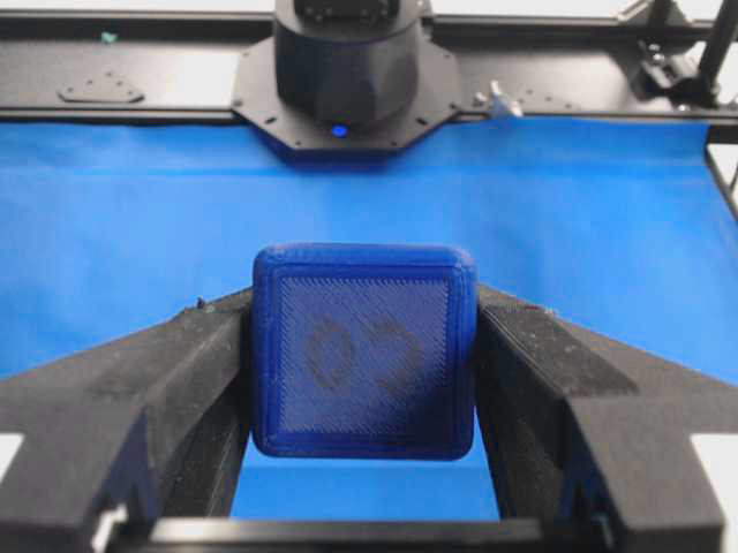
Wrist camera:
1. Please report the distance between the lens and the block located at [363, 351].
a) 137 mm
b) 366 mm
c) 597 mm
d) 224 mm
a
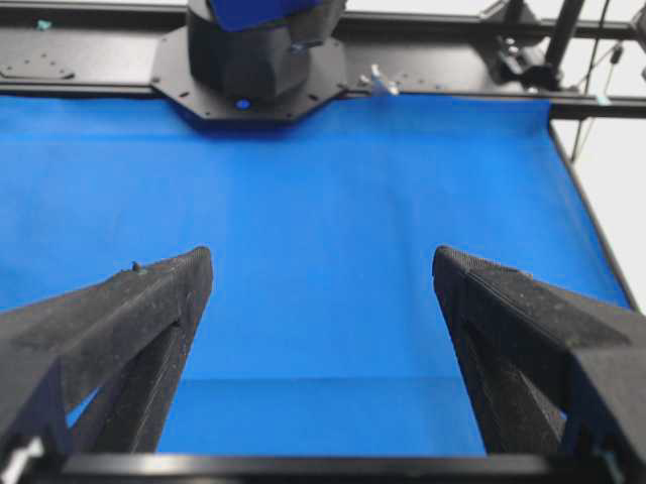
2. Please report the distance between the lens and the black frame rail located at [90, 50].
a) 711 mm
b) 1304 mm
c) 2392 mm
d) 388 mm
a
